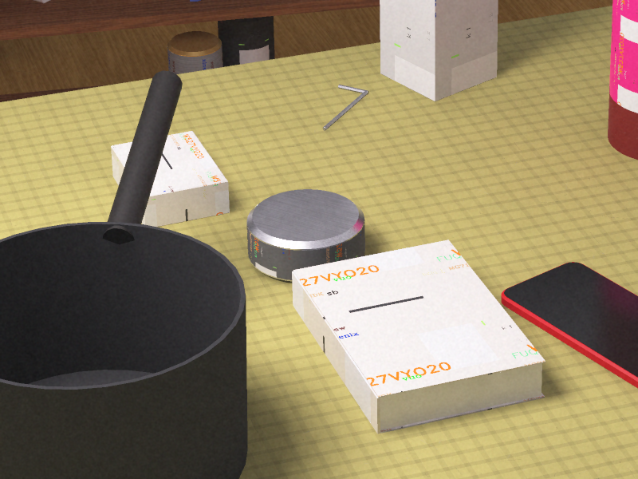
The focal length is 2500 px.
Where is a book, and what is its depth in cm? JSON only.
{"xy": [416, 336], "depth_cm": 166.7}
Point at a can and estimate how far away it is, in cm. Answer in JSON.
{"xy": [303, 231], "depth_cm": 178.0}
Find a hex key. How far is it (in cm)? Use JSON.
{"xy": [348, 106], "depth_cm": 202.1}
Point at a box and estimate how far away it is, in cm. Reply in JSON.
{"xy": [180, 182], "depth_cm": 186.3}
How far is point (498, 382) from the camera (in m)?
1.634
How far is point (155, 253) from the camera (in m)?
1.634
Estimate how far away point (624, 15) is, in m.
1.892
